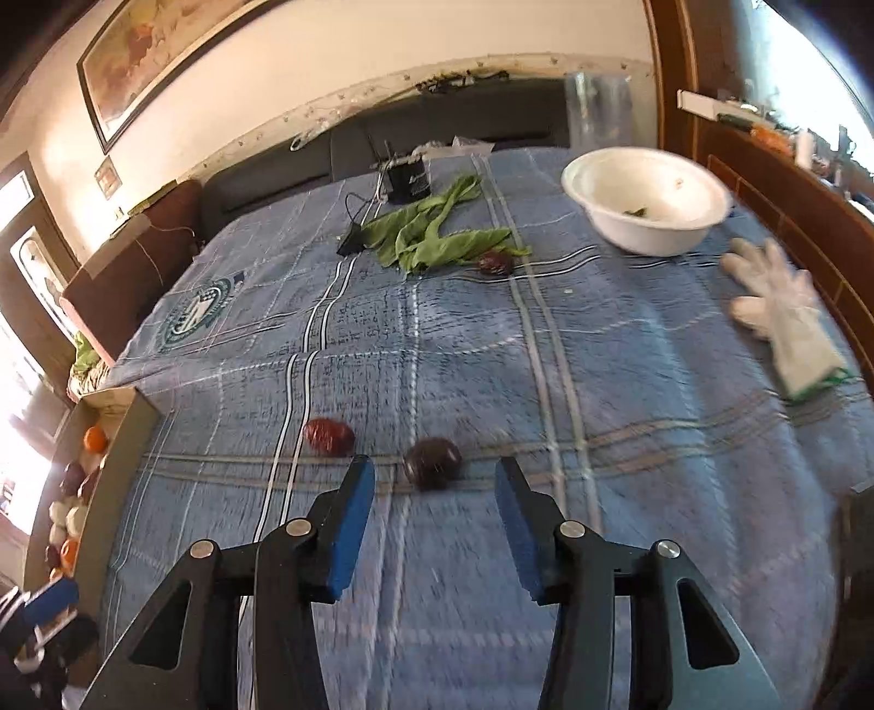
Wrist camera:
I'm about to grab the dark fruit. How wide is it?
The dark fruit: about 26 mm.
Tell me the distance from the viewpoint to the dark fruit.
Estimated at 147 mm.
